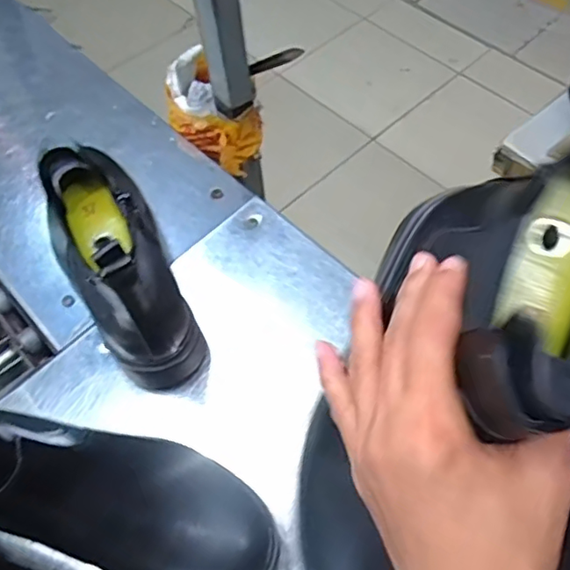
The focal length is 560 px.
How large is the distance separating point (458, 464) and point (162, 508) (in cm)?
22.2

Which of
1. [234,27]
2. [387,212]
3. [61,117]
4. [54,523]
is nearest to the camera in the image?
[54,523]

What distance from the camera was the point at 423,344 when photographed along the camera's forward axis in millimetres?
229

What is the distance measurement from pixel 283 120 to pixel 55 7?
945mm

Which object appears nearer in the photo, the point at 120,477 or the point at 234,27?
the point at 120,477

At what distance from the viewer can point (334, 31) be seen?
194.8 centimetres

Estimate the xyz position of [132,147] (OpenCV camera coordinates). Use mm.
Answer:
(-162, -146, 598)

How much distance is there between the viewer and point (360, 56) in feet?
5.712

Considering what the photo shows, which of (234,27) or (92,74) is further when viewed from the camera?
(92,74)

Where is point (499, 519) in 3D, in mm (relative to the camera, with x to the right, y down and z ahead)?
(81, 88, 210)

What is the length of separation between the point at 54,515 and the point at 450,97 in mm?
1622

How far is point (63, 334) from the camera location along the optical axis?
49.0cm

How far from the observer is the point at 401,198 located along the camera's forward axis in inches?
60.95

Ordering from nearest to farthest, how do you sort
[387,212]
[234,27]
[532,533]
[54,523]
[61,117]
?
[532,533], [54,523], [234,27], [61,117], [387,212]

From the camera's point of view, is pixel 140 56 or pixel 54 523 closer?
pixel 54 523

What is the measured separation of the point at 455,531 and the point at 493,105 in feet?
5.443

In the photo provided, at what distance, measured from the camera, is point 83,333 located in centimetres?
48.4

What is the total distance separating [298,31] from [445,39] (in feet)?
1.748

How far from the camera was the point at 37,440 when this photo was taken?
0.335 m

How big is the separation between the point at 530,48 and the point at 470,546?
1.846 meters

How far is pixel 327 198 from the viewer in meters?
1.613

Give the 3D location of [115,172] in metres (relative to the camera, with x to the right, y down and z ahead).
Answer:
(-0.163, -0.108, 0.543)

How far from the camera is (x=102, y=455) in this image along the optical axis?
14.03 inches
